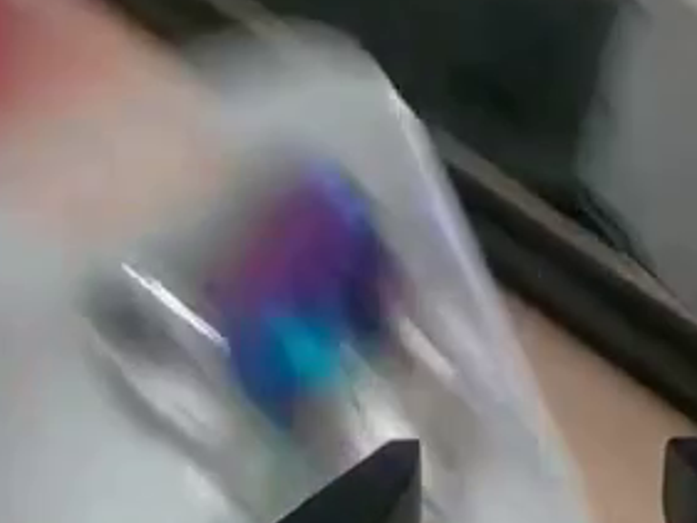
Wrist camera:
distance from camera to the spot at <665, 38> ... 131cm
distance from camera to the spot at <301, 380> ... 23cm
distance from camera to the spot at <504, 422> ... 22cm
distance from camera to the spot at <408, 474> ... 9cm
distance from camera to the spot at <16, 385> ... 26cm
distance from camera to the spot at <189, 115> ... 29cm
